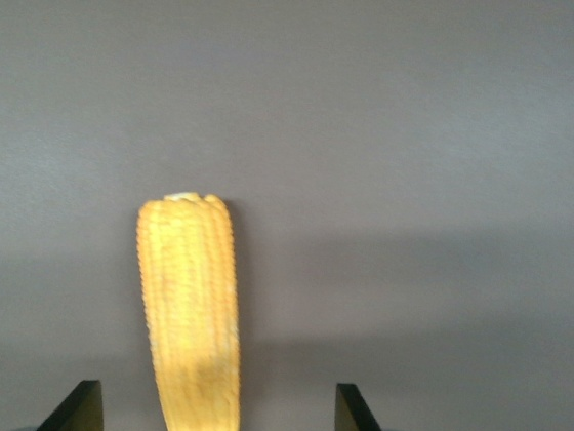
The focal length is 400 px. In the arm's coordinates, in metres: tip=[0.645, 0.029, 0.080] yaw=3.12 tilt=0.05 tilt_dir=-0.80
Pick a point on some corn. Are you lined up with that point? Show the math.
Corn: at (190, 328)
Going straight down, the gripper lands at: (231, 351)
Offset right in the picture ≈ -0.021 m
Offset up in the picture ≈ 0.016 m
Picture right, in the arm's axes = (cos(yaw), sin(yaw)) = (cos(3.12), sin(3.12)) = (-1.000, 0.022)
Picture up, in the arm's axes = (-sin(yaw), cos(yaw)) = (-0.022, -1.000)
Move = offset right × picture right + offset up × picture up = -0.021 × (-1.000, 0.022) + 0.016 × (-0.022, -1.000) = (0.021, -0.016) m
Target = tip + move = (0.645, 0.029) + (0.021, -0.016) = (0.666, 0.013) m
Length of the move = √(0.021² + (-0.016)²) = 0.026 m
Lined up (within 0.02 m)? 0.026 ≥ 0.02, so no
